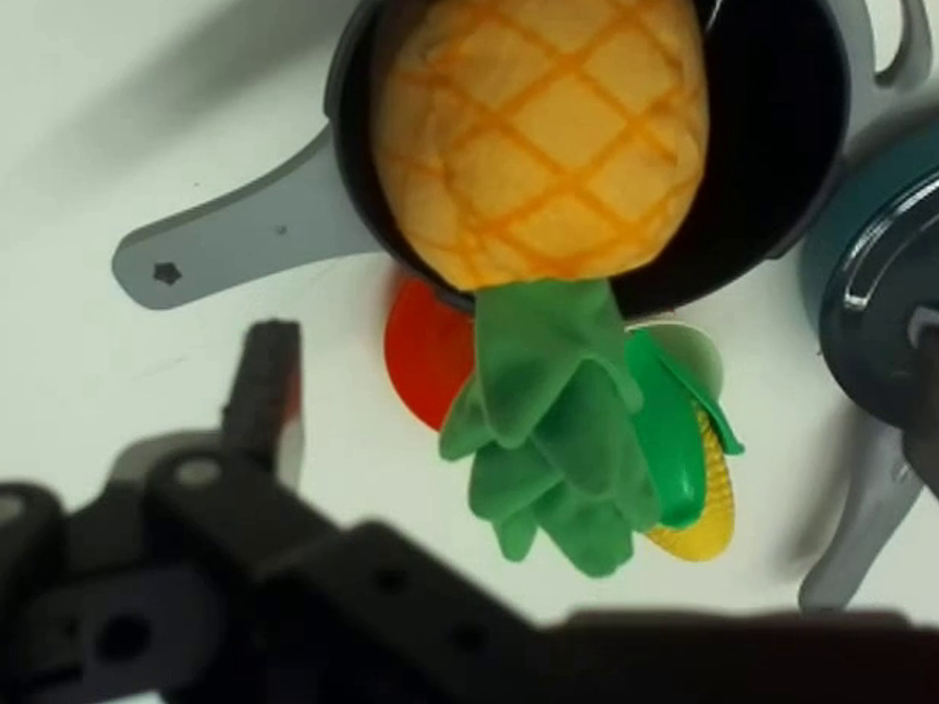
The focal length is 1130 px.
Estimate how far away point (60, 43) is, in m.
0.333
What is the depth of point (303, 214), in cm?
28.2
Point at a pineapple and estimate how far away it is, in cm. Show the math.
Pixel: (538, 126)
Edge pixels: (375, 112), (704, 81)
Size in pixels = sqrt((704 - 375)^2 + (112 - 81)^2) = 330 px
Real size ≈ 7.2 cm
Depth = focal length * real size / size in pixels = 1130 * 7.2 / 330 = 24.7 cm
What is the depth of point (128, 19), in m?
0.329
